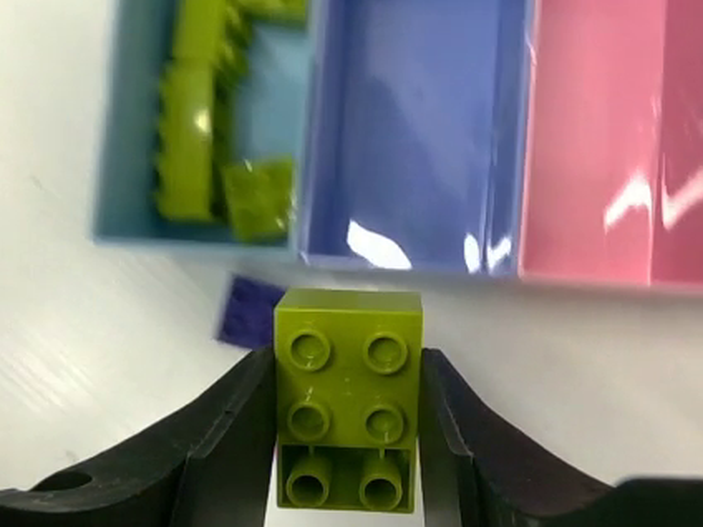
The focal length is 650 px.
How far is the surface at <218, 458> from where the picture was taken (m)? 0.090 m.
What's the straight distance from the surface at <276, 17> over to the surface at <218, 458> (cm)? 24.3 cm.
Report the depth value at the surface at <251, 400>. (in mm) 113 mm.
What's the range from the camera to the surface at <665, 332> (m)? 0.282 m.
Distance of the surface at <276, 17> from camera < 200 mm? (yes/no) No.
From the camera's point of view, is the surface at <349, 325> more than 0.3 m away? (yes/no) No.
